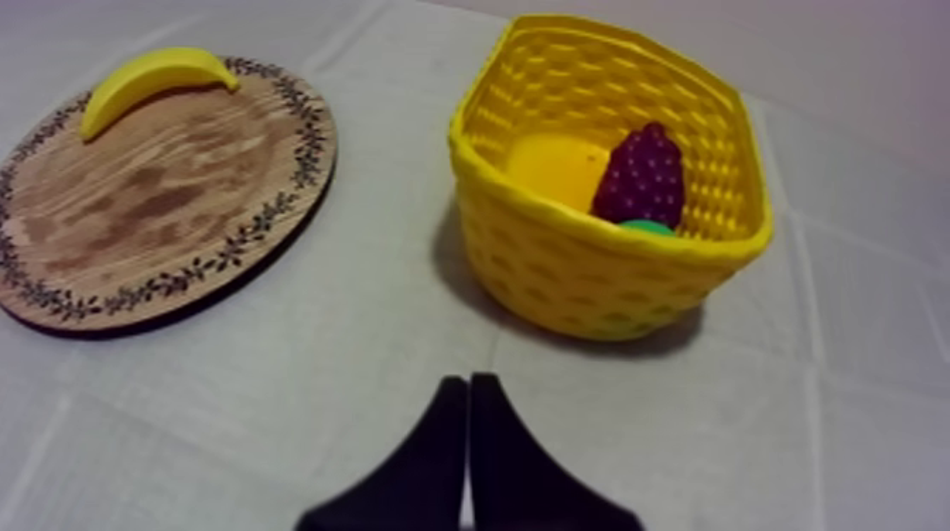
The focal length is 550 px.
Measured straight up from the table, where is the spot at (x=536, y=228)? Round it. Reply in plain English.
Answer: Measured up from the table, the spot at (x=536, y=228) is at 9 centimeters.
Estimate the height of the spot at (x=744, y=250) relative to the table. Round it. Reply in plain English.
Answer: The spot at (x=744, y=250) is 10 centimeters above the table.
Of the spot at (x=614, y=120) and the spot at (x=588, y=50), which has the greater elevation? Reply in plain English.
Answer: Of the spot at (x=614, y=120) and the spot at (x=588, y=50), the spot at (x=588, y=50) is higher.
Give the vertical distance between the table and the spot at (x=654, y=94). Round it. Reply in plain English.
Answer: The spot at (x=654, y=94) is 7 centimeters above the table.
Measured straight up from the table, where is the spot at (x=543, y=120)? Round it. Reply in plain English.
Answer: Measured up from the table, the spot at (x=543, y=120) is at 2 centimeters.
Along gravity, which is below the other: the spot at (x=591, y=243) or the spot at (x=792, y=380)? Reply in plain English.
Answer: Of the spot at (x=591, y=243) and the spot at (x=792, y=380), the spot at (x=792, y=380) is lower.
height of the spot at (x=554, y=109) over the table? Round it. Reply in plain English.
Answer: Measured up from the table, the spot at (x=554, y=109) is at 3 centimeters.
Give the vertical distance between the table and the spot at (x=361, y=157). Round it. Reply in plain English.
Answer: Measured up from the table, the spot at (x=361, y=157) is at 0 centimeters.
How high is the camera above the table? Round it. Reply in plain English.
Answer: The camera is 27 centimeters above the table.
